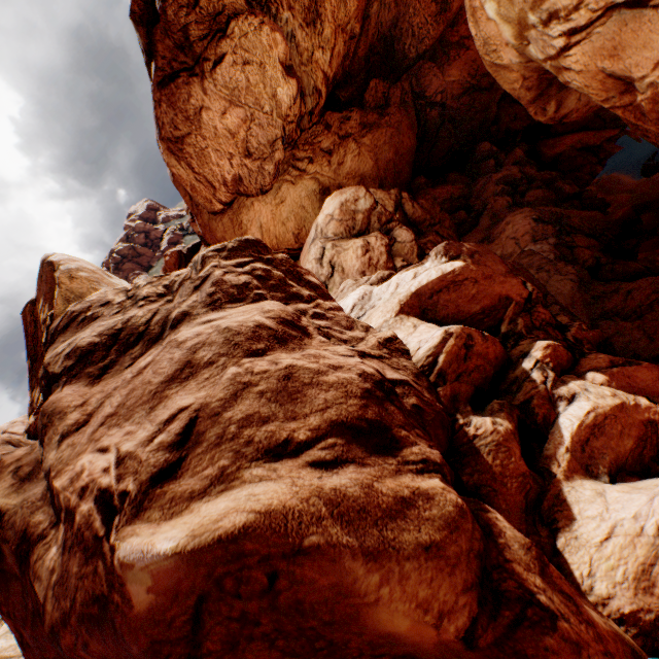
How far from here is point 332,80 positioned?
26.6 m

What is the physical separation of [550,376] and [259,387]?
9.35 metres

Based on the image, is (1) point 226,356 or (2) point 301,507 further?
(1) point 226,356

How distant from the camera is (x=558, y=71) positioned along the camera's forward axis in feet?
38.7

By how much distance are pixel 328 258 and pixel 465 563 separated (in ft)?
66.7

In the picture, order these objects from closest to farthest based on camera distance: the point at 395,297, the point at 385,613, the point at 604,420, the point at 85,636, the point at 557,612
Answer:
1. the point at 385,613
2. the point at 557,612
3. the point at 85,636
4. the point at 604,420
5. the point at 395,297

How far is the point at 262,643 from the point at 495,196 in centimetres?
3523

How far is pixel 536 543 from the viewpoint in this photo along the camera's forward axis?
8.79 metres

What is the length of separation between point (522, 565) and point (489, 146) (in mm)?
40999

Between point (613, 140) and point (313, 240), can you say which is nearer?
point (313, 240)

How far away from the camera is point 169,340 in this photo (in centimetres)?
1023

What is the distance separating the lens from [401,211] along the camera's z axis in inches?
1104

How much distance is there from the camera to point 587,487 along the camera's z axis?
881 centimetres

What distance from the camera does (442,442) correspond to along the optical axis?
9.23 m

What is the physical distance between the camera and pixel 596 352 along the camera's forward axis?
11797 mm

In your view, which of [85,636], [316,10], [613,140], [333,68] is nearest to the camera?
[85,636]

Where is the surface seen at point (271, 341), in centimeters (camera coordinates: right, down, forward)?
(-171, 35, 968)

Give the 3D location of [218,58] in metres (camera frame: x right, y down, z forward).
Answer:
(-7.43, -18.21, 22.11)

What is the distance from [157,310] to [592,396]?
15114 millimetres

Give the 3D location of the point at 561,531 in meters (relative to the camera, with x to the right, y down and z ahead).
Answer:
(6.11, 5.32, 8.66)

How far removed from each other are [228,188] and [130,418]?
81.7 feet

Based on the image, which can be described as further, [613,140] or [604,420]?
[613,140]

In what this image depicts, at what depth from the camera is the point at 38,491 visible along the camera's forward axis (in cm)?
951
